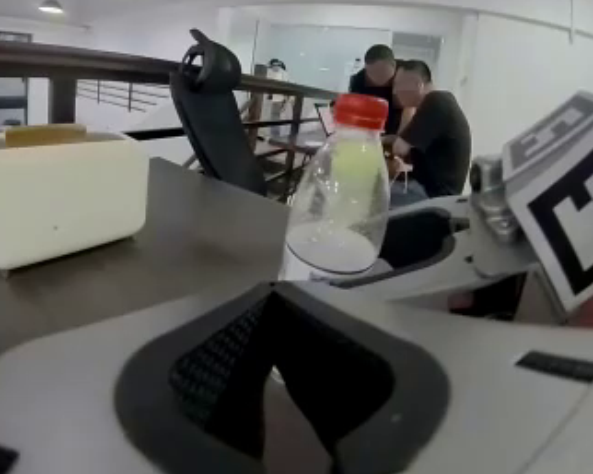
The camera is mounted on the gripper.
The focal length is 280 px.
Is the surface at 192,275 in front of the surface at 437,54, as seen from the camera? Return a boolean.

true

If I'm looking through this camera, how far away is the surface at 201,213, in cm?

43.4 cm

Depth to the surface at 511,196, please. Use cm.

11.8 cm

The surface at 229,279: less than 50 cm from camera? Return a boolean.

true

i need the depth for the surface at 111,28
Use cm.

328.7 cm

